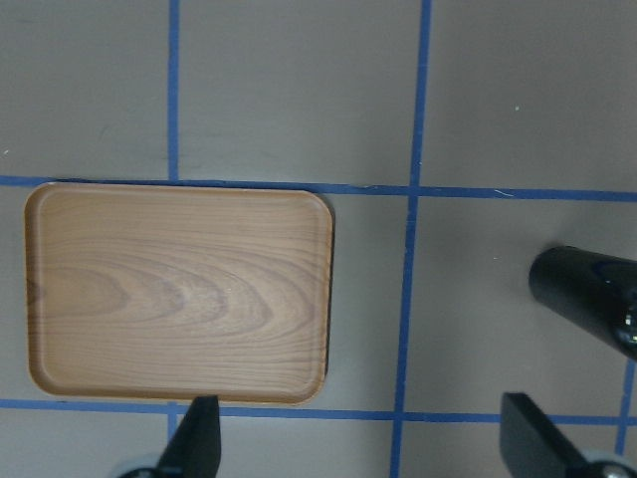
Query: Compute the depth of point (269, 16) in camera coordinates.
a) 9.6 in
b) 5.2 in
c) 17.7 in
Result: c
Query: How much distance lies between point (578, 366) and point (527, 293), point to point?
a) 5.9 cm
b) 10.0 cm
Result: b
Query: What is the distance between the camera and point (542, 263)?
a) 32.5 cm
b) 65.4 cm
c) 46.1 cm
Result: c
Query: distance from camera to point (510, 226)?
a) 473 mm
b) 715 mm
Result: a
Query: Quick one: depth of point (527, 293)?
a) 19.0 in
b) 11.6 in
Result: a
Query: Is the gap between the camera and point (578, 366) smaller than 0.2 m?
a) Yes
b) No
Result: b
